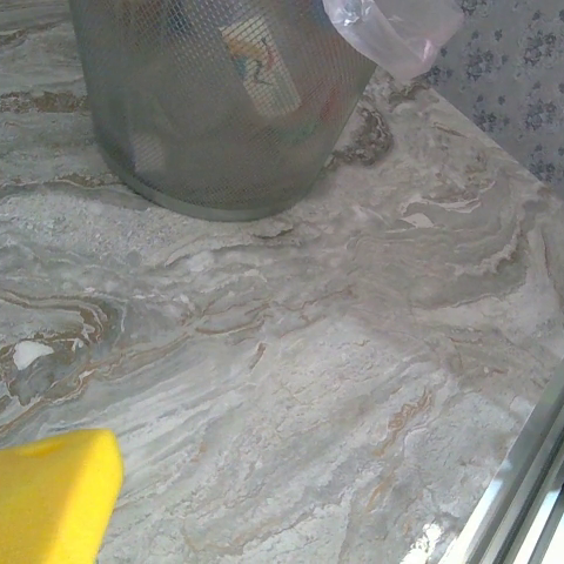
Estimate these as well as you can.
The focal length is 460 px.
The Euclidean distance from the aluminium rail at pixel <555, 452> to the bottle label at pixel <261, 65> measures 15.2 inches.
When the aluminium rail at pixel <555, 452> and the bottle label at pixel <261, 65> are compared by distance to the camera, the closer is the bottle label.
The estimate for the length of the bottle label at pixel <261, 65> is 2.7 inches.
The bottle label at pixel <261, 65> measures 1.1 inches across.
